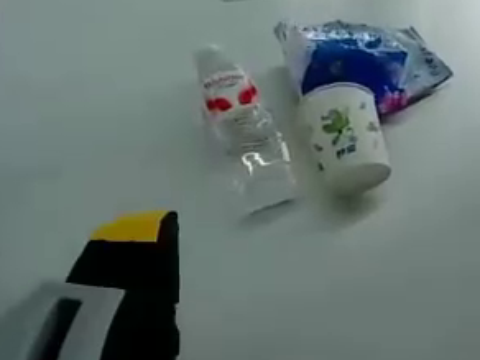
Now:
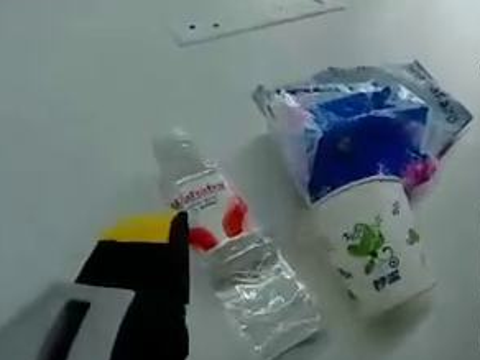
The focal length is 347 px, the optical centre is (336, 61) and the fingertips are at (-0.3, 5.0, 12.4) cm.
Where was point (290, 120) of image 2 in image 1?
[298, 43]
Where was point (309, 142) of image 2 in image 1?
[306, 53]
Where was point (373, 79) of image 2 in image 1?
[370, 32]
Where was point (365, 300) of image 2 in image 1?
[329, 168]
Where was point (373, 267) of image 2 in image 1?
[338, 140]
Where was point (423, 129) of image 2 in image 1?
[402, 70]
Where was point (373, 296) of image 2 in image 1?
[335, 164]
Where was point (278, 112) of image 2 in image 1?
[290, 37]
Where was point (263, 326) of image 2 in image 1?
[254, 180]
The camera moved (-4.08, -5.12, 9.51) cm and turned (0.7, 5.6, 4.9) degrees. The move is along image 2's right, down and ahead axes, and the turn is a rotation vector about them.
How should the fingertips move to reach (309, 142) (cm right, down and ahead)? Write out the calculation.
Same point in image 1: (306, 53)
Lens distortion: small
With the camera's turn undone = (306, 53) rotated by (-0.7, -5.6, -4.9) degrees = (271, 61)
Parallax in y = 61 - 142 = -81 px
Pixels from centre = 61 - 61 = 0 px
Depth = (focal length * move down - pixels from centre * move ahead) / parallax = (347 * (-5.12) - 0 * 9.51) / (-81) = (-1776.64 - 0) / (-81) = -1776.64 / (-81) = 21.9 cm
Right of the camera = (x - centre x) * depth / focal length = (309 - 336) * 21.9 / 347 = -1.7 cm
Down from the camera = (y - centre y) * depth / focal length = (142 - 61) * 21.9 / 347 = 5.1 cm
Offset = (right, down, depth) - fingertips = (-1.7, 5.1, 21.9) - (-0.3, 5.0, 12.4) = (-1.4, 0.1, 9.5) cm
Between the fingers? no
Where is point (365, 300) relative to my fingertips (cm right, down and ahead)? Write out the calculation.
Same point in image 1: (329, 168)
Lens distortion: too large to triangulate
Depth ≈ 16.7 cm
Right of the camera ≈ 1.7 cm
Down from the camera ≈ 13.9 cm
Offset = (right, down, depth) - fingertips = (1.7, 13.9, 16.7) - (-0.3, 5.0, 12.4) = (2.0, 8.9, 4.3) cm
Between the fingers? no
